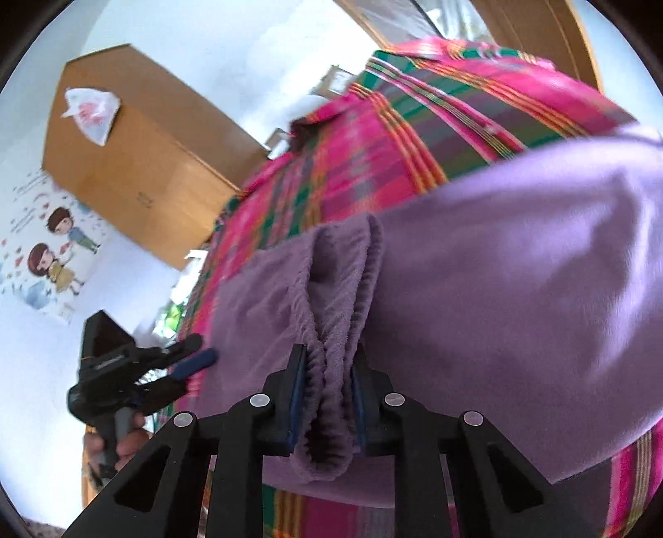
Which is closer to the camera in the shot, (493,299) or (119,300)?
(493,299)

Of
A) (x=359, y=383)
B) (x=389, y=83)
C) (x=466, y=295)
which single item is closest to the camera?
(x=359, y=383)

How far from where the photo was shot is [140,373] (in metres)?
0.17

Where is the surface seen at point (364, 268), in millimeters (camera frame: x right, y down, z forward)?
(18, -9, 133)

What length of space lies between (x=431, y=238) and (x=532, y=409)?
0.351 feet

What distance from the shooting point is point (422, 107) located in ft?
0.87

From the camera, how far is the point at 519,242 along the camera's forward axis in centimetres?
10.1

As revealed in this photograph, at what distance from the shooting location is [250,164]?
1234mm

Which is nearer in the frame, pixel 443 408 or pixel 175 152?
pixel 443 408

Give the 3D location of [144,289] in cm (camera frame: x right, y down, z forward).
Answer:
(-113.4, 3.0, 127.2)

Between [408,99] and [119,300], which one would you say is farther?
[119,300]

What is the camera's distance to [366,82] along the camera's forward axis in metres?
0.40

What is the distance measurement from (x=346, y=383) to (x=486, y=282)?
0.262 ft

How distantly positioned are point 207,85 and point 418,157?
61.99 inches

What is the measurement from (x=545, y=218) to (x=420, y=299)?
0.08 m

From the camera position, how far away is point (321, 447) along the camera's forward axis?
9.2cm

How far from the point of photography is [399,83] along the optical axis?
376mm

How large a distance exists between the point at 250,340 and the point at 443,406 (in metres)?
0.15

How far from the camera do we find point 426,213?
15.3cm

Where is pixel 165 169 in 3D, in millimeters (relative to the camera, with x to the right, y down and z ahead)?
(-774, -545, 929)

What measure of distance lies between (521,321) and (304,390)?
0.10 metres

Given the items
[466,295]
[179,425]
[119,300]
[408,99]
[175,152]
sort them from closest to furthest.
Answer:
[179,425], [466,295], [408,99], [175,152], [119,300]

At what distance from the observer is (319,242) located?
16.1cm
